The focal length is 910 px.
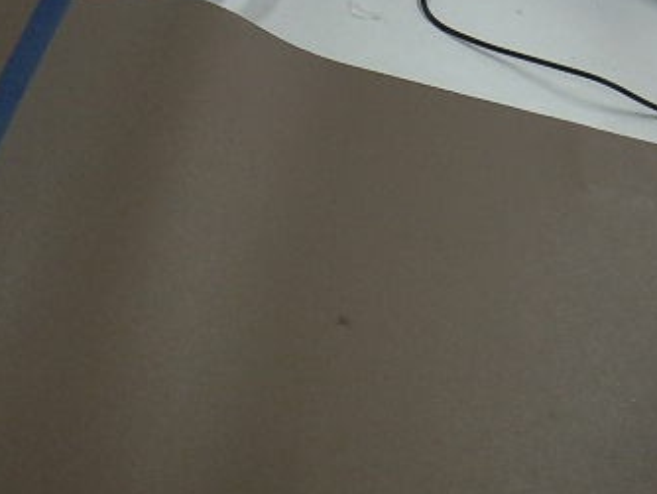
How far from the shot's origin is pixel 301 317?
0.910ft

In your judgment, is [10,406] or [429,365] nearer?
[10,406]

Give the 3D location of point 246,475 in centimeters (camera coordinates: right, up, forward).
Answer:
(-2.2, -6.1, 24.3)

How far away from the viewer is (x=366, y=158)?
323mm

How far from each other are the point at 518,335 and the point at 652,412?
0.05 metres

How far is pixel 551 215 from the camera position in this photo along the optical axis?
324mm

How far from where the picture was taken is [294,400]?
0.850ft

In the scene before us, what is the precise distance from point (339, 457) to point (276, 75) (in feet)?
0.50

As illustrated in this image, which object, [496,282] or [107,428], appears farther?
[496,282]

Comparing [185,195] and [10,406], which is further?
[185,195]

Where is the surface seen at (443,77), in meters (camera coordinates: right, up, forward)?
(0.066, 0.096, 0.524)

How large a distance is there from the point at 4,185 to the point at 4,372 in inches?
2.56

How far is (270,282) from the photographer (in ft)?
0.93

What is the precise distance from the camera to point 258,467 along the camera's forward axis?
24.5 centimetres

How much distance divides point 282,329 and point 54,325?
0.06 m

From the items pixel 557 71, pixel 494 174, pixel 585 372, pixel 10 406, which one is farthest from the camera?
pixel 557 71

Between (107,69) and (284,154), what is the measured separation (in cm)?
6.8

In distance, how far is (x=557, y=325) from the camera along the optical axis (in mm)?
294

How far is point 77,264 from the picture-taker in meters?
0.27

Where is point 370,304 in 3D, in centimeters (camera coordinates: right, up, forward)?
(1.3, -1.8, 28.5)

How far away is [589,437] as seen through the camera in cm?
26.9

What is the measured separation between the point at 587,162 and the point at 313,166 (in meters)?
0.11

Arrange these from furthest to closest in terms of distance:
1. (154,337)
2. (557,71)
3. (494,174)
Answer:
(557,71), (494,174), (154,337)
